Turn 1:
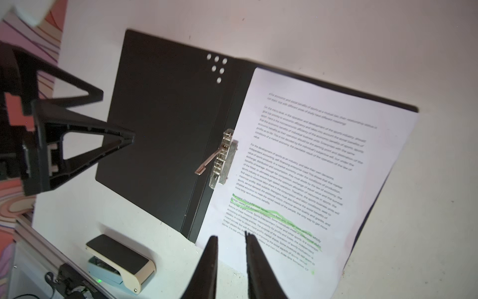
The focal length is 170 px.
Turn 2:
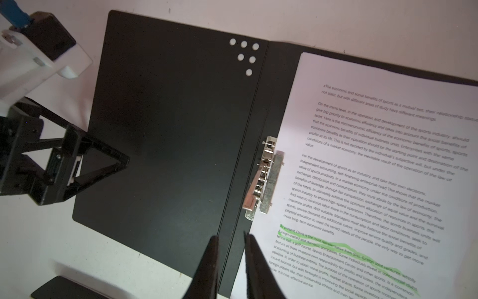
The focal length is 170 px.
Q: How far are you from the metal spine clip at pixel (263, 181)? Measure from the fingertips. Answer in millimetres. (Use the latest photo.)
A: 126
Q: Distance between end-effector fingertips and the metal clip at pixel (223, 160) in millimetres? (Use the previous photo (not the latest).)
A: 194
